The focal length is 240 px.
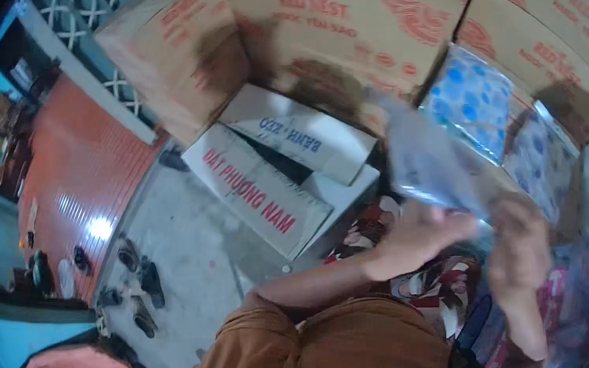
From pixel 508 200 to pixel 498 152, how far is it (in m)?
0.330

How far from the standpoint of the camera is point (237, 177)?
26.72 inches

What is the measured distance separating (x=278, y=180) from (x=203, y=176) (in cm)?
22.8

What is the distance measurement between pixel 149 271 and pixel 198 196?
0.501m

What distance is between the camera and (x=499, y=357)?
0.193 meters

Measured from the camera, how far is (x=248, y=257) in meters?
1.029

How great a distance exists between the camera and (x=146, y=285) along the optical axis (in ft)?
3.372

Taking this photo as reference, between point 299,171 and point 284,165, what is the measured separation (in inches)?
1.76

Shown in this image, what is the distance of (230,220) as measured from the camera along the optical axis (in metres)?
1.113

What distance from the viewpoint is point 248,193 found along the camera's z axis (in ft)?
2.150

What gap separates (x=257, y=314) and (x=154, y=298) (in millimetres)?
1143

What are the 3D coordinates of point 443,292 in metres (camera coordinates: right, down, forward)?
(0.367, 0.271, 0.478)

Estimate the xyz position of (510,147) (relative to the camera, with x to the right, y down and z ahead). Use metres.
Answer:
(0.466, -0.090, 0.369)

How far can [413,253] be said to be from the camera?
0.187 meters

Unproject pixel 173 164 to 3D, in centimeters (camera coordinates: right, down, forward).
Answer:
(-71.0, -12.1, 129.4)

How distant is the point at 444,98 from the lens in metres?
0.403

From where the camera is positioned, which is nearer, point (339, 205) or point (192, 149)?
point (339, 205)

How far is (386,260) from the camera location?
210mm

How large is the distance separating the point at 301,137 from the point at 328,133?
3.13 inches
